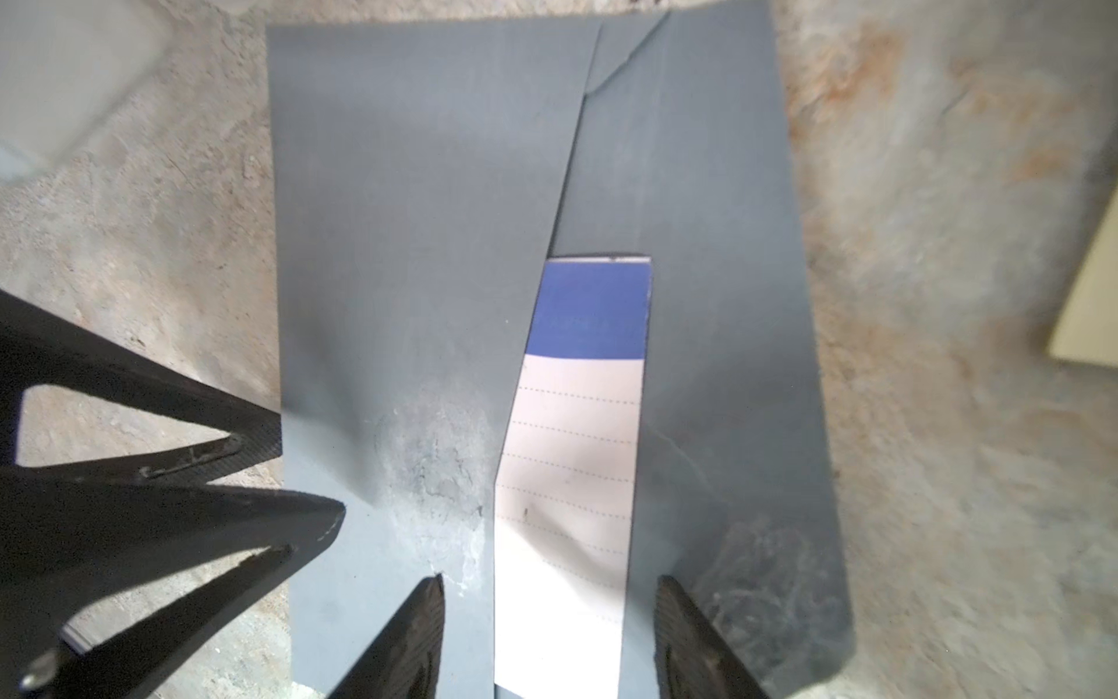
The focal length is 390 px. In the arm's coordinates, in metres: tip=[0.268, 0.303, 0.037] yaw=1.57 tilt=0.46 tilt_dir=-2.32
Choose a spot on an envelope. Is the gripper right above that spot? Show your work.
Envelope: pixel (411, 243)
Spot straight below the gripper: (557, 555)
Offset right in the image ≈ -0.044 m
Offset up in the image ≈ 0.082 m
Image right, in the arm's axes = (cos(yaw), sin(yaw)) = (cos(1.57), sin(1.57)) = (0.001, 1.000)
Image up, in the arm's axes = (-sin(yaw), cos(yaw)) = (-1.000, 0.001)
Move = offset right × image right + offset up × image up = -0.044 × (0.001, 1.000) + 0.082 × (-1.000, 0.001) = (-0.082, -0.044) m
Target = tip + move = (0.268, 0.303) + (-0.082, -0.044) = (0.186, 0.259) m
Distance to move = √((-0.082)² + (-0.044)²) = 0.093 m
Lined up (within 0.02 m)? 0.093 ≥ 0.02, so no
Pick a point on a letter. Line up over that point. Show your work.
Letter: pixel (574, 454)
Spot straight below the gripper: (557, 555)
Offset right in the image ≈ 0.005 m
Offset up in the image ≈ 0.029 m
Image right, in the arm's axes = (cos(yaw), sin(yaw)) = (cos(1.57), sin(1.57)) = (0.001, 1.000)
Image up, in the arm's axes = (-sin(yaw), cos(yaw)) = (-1.000, 0.001)
Move = offset right × image right + offset up × image up = 0.005 × (0.001, 1.000) + 0.029 × (-1.000, 0.001) = (-0.029, 0.005) m
Target = tip + move = (0.268, 0.303) + (-0.029, 0.005) = (0.239, 0.308) m
Distance to move = √((-0.029)² + 0.005²) = 0.029 m
Lined up before the move (within 0.02 m)? 0.029 ≥ 0.02, so no
